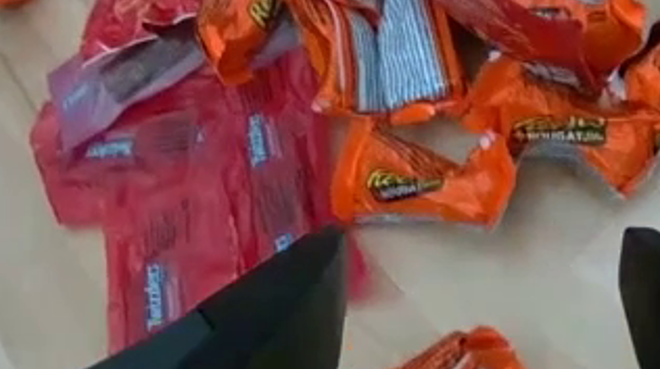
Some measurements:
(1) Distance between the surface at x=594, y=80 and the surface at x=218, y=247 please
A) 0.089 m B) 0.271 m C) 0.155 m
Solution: C
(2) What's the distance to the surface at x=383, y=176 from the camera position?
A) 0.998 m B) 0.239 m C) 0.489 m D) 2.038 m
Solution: B
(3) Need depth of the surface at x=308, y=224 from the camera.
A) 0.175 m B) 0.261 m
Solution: B
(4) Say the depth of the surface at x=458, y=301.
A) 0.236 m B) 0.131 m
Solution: A
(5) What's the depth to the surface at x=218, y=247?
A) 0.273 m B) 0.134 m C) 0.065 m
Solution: A
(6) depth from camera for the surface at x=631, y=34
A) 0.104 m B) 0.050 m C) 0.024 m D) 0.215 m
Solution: D
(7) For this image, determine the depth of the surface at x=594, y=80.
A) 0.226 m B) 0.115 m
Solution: A
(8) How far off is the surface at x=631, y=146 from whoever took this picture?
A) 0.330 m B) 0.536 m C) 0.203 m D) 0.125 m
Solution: C
